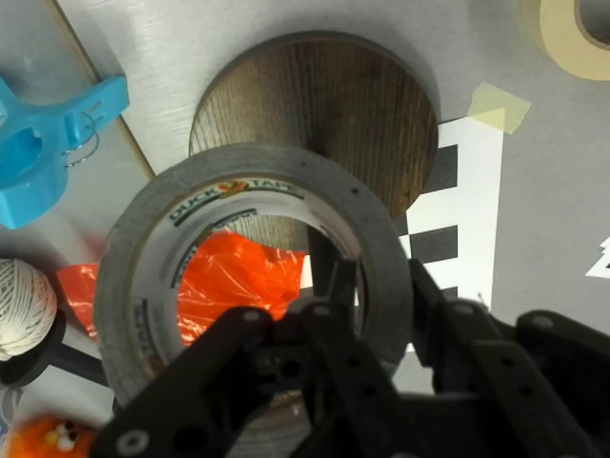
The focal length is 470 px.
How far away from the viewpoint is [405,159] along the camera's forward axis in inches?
12.96

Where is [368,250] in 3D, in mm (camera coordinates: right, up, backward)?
(22, -8, -162)

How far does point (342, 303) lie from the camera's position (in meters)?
0.133

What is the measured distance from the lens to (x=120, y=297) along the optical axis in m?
0.155

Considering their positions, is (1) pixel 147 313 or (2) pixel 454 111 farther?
(2) pixel 454 111

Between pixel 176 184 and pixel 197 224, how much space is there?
0.020m

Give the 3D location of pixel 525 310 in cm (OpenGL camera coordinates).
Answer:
(22.2, -8.3, -48.2)

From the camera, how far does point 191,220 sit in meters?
0.172

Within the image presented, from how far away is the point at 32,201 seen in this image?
0.687 feet

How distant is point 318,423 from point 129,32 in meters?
0.258

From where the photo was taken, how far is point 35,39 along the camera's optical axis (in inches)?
10.40

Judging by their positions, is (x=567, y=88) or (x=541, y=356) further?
(x=567, y=88)

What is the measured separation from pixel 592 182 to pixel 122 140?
1.162 ft

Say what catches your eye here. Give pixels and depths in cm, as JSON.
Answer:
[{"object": "thick grey duct-tape roll", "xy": [253, 158], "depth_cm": 16.5}]

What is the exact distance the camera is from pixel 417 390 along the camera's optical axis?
573 mm

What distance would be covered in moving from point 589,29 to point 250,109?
21.0cm

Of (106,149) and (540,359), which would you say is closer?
(540,359)

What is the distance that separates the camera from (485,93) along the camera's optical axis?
313mm
